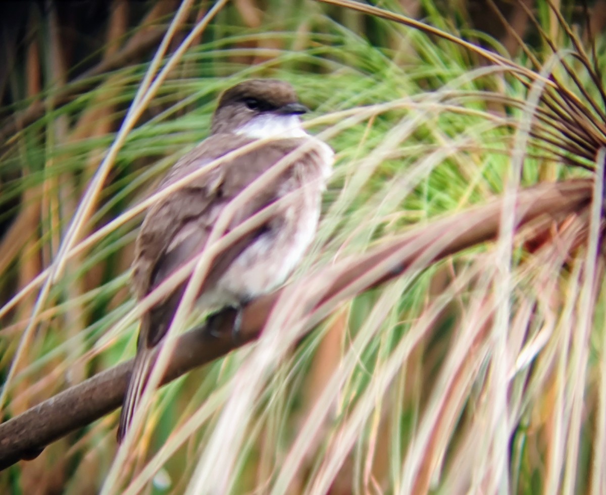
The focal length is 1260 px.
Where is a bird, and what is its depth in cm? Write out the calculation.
Position in the image: (211, 197)
Edge pixels: (117, 436), (296, 94)
Size in pixels = √((296 - 117)² + (436 - 94)²) = 386 px
Real size ≈ 13.5 cm
Depth = focal length · real size / size in pixels = 1260 · 13.5 / 386 = 44.1 cm
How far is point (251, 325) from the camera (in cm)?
37.8
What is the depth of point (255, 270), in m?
0.446
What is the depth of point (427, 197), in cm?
44.0
